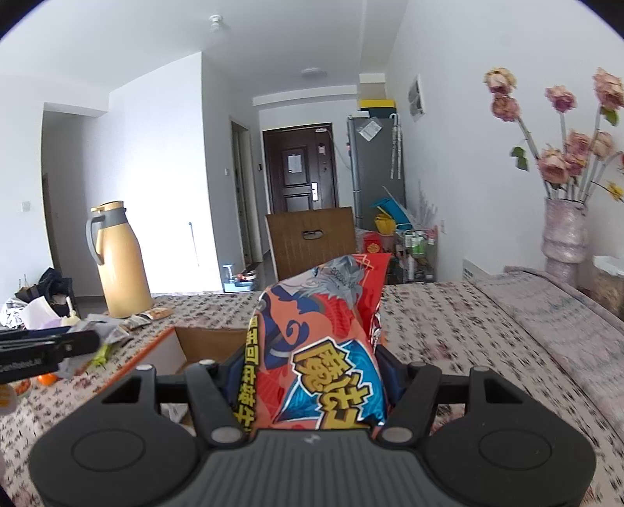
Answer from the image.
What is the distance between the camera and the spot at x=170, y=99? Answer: 233.2 cm.
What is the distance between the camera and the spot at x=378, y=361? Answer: 11.2 cm.
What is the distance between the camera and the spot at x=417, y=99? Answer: 187.9 cm.
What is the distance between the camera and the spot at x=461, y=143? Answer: 132.2 cm.
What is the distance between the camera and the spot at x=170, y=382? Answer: 8.3 cm.
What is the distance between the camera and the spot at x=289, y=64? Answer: 289.5 cm.
